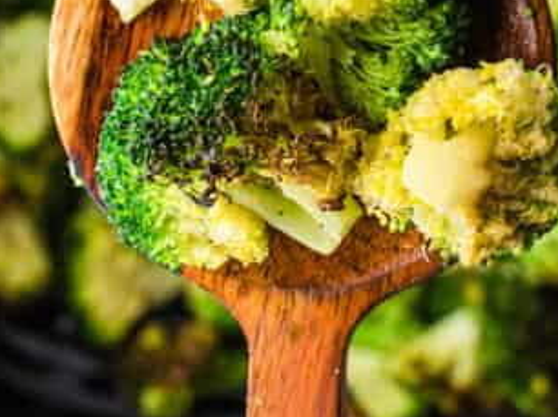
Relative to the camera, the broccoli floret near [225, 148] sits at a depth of 20.7 inches.
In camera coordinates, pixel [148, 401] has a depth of 29.1 inches.
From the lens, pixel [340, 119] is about 21.1 inches away.
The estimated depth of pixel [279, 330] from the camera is 21.7 inches.
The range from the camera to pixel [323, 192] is 20.9 inches.
